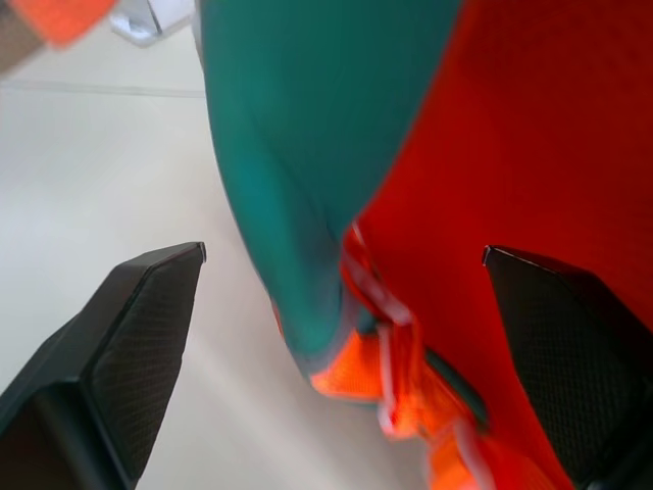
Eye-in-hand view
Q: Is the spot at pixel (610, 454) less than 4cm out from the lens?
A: No
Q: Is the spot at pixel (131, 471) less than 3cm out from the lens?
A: No
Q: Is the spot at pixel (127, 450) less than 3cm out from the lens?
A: No
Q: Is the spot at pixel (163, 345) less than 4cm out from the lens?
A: No
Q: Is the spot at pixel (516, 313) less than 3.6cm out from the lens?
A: No
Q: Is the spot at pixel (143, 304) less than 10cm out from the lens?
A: Yes
